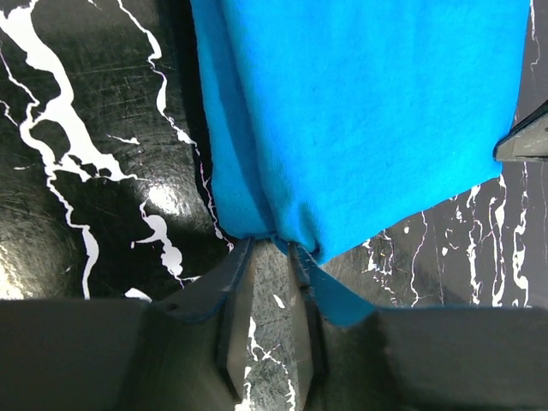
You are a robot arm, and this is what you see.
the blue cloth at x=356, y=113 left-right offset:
Right 4 cm.
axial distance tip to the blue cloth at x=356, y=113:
6 cm.
